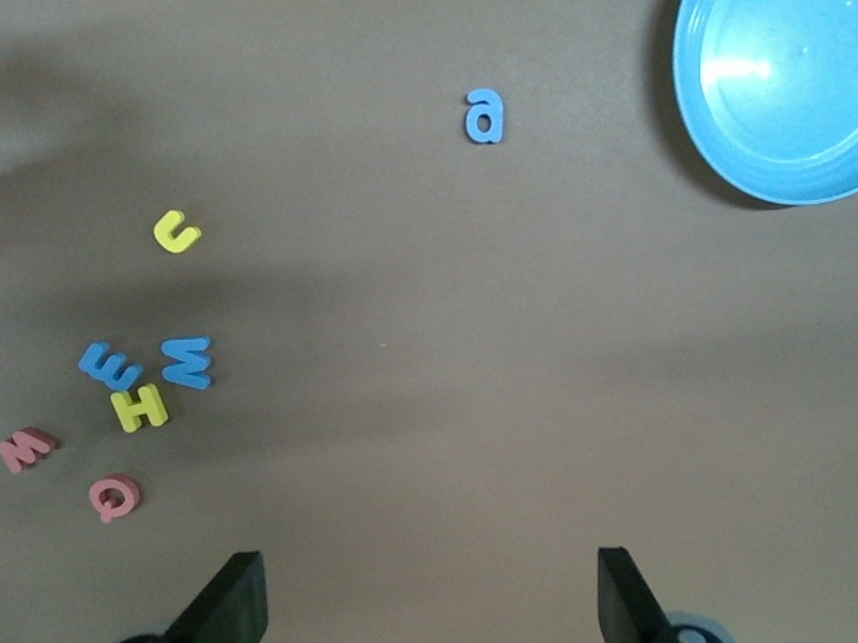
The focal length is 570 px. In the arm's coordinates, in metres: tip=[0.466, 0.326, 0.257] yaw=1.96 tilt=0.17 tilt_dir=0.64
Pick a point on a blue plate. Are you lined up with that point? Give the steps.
Blue plate: at (806, 95)
Where the gripper would land: (436, 335)
Offset right in the picture ≈ 0.252 m
Offset up in the picture ≈ 0.164 m
Picture right, in the arm's axes = (cos(yaw), sin(yaw)) = (cos(1.96), sin(1.96)) = (-0.379, 0.925)
Picture up, in the arm's axes = (-sin(yaw), cos(yaw)) = (-0.925, -0.379)
Move = offset right × picture right + offset up × picture up = 0.252 × (-0.379, 0.925) + 0.164 × (-0.925, -0.379) = (-0.247, 0.171) m
New position = tip + move = (0.466, 0.326) + (-0.247, 0.171) = (0.219, 0.497) m
Length of the move = √((-0.247)² + 0.171²) = 0.300 m
Lined up (within 0.02 m)? 0.300 ≥ 0.02, so no
